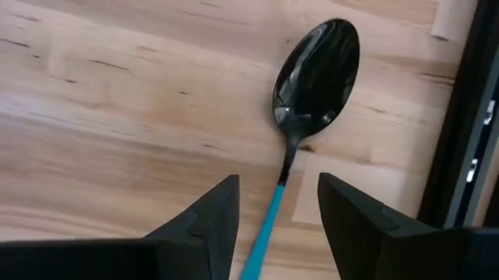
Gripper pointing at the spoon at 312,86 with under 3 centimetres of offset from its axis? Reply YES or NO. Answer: NO
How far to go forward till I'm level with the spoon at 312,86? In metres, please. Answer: 0.044 metres
